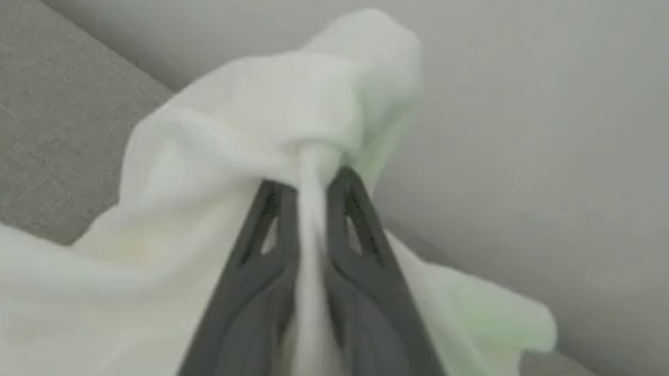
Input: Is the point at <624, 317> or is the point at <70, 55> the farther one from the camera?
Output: the point at <624, 317>
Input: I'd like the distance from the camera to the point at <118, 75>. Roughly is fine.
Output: 30 cm
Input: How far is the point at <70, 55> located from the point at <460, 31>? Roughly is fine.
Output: 21 cm
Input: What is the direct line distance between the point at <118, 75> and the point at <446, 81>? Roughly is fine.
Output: 18 cm
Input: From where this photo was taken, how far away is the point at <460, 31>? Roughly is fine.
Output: 28 cm
